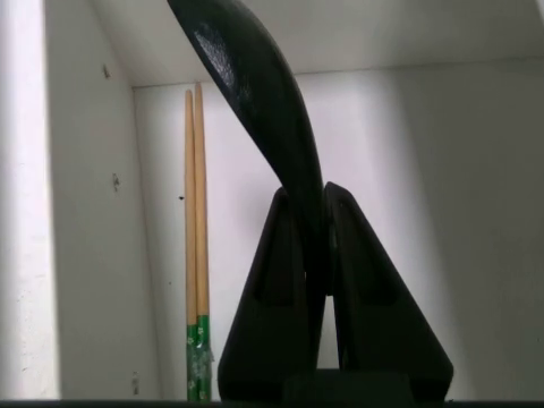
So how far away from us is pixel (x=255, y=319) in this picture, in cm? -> 7.2 cm
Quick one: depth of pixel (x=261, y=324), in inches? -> 2.8 in
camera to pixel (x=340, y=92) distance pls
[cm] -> 24.5 cm
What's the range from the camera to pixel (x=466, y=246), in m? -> 0.219 m
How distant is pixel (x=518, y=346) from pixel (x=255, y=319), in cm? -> 21.1 cm
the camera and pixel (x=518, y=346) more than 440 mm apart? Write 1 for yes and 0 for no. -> 0
